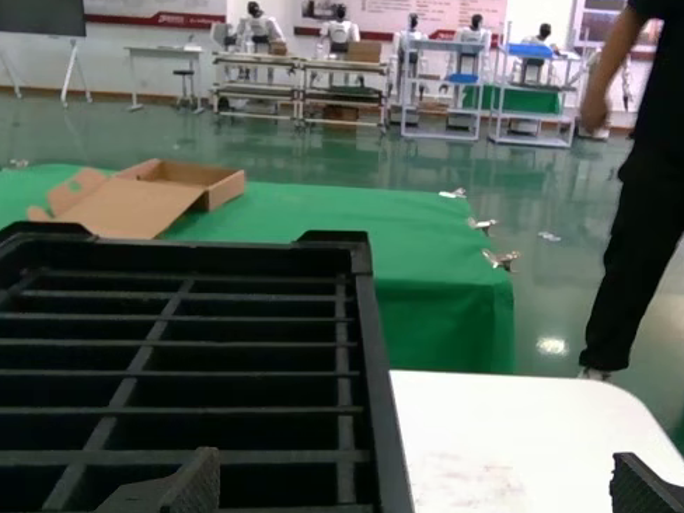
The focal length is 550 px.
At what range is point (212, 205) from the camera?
121.4cm

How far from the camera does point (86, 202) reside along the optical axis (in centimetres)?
114.9

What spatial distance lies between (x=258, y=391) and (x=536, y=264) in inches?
121.27

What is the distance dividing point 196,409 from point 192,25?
28.798ft

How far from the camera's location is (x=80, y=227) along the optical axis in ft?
1.754

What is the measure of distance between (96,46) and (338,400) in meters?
9.287

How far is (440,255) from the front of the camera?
3.350 feet

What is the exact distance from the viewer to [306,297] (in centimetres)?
48.5

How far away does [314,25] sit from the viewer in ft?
26.203

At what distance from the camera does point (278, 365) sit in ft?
1.355

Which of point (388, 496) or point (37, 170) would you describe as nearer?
point (388, 496)

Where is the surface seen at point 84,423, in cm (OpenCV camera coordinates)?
(-15.1, 9.8, 33.7)

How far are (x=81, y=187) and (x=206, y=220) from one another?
0.905 feet

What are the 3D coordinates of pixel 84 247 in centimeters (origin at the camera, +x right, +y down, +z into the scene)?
(-23.6, -0.9, 52.2)

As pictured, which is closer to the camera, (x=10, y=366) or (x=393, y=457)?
(x=393, y=457)

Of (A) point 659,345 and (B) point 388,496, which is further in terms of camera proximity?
(A) point 659,345

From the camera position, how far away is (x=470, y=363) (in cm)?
97.2

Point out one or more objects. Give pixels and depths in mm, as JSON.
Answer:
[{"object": "container", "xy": [156, 365], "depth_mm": 403}]
